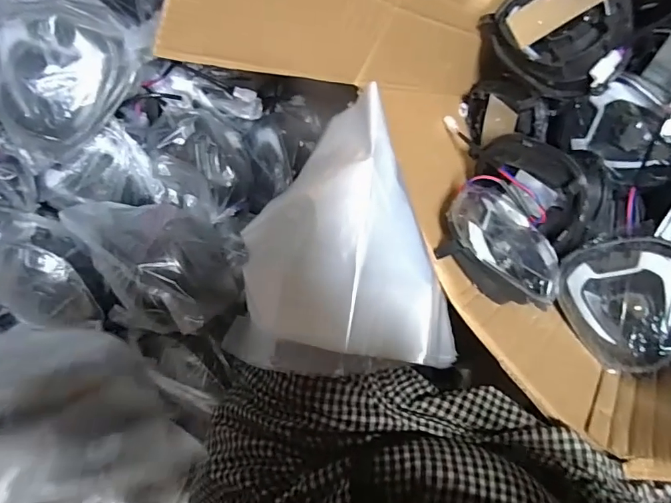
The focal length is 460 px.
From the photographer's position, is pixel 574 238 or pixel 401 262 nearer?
pixel 401 262

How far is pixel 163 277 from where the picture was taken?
50.8cm

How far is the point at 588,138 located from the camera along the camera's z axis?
0.597 metres

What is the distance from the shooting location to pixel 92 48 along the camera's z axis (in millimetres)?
510

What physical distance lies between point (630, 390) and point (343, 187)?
1.295 feet

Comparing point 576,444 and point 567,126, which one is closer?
point 576,444

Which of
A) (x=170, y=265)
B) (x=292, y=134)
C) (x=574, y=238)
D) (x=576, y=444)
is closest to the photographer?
(x=576, y=444)

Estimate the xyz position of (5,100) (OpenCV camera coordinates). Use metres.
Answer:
(-0.368, -0.168, 0.523)

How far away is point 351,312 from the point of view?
1.283ft

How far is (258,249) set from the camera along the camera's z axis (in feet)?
1.414

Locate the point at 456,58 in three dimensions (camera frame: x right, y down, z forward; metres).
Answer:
(0.149, -0.238, 0.567)

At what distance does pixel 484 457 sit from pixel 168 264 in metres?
0.370

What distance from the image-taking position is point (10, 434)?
0.272 meters

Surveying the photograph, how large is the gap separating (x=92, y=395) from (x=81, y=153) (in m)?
0.392

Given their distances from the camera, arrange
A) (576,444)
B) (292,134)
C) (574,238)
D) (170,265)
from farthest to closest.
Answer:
(292,134) > (574,238) > (170,265) > (576,444)

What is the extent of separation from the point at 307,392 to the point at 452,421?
13.8 centimetres

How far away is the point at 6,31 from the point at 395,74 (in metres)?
0.423

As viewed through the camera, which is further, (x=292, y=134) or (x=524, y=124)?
(x=292, y=134)

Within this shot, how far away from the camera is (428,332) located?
0.430 m

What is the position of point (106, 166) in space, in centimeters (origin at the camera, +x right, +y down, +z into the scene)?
(-29.3, -10.9, 59.7)

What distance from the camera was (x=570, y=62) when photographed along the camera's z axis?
0.491m

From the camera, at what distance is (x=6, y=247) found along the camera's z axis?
56.1 centimetres

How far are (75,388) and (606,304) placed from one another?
1.853ft
